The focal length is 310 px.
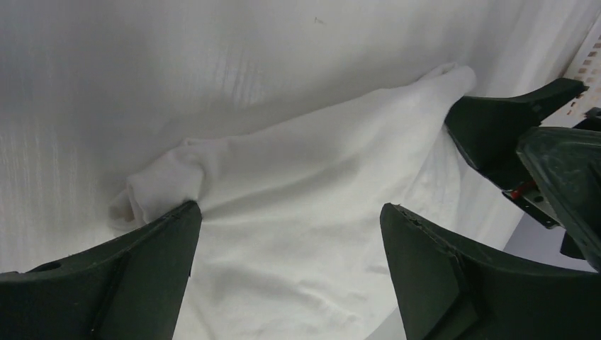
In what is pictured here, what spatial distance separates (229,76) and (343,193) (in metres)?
0.107

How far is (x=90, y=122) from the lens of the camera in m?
0.115

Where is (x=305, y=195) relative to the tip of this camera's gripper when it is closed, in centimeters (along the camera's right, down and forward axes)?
(0.6, -0.3, 3.6)

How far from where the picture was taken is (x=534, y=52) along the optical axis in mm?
318

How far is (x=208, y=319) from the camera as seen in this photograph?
17.8 centimetres

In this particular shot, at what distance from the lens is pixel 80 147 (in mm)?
117

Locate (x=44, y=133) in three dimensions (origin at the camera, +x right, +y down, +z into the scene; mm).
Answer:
(-92, -13, 108)

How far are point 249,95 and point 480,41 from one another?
0.691 ft

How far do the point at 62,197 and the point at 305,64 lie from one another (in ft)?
0.408

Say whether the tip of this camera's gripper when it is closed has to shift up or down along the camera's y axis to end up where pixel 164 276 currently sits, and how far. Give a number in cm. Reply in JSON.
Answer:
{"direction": "down", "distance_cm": 1.8}

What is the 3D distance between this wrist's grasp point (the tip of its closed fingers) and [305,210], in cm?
4.3

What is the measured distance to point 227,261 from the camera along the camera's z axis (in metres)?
0.173

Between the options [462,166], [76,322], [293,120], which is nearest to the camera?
[76,322]

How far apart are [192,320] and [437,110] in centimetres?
21.8

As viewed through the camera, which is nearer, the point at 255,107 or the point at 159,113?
the point at 159,113

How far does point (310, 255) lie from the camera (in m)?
0.211

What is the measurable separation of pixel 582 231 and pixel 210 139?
199 millimetres

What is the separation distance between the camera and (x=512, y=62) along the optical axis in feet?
0.983

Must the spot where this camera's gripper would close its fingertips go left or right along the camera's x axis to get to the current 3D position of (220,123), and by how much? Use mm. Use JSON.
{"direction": "left", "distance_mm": 35}

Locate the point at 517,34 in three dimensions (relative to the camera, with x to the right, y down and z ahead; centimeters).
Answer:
(20.1, -12.6, 28.0)

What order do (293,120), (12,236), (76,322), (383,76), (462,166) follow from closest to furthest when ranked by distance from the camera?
(76,322) → (12,236) → (293,120) → (383,76) → (462,166)

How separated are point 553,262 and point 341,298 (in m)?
0.663

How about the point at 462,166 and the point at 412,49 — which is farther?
the point at 462,166

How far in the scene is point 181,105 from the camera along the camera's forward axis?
0.132 m

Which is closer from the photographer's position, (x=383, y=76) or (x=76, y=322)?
(x=76, y=322)

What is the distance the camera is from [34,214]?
117mm

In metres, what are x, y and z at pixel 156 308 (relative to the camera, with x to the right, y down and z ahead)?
(-0.047, 0.045, 0.100)
